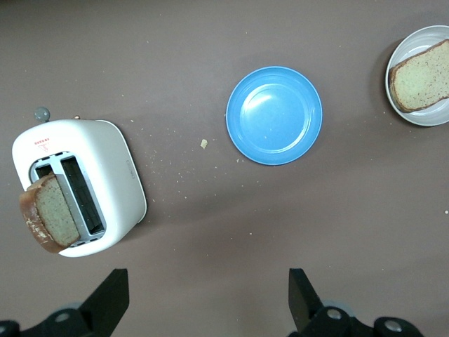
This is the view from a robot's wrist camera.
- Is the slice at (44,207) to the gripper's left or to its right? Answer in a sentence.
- To line up with the slice at (44,207), the gripper must shift left.
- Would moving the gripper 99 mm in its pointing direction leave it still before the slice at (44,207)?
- Yes
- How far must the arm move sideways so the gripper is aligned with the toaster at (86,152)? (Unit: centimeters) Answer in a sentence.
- The left/right displacement of the toaster at (86,152) relative to the tool tip is 20.7 cm left.
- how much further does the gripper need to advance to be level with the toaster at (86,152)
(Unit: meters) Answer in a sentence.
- In the pointing direction, the distance still to close between the jaws and the toaster at (86,152) is 0.261 m.
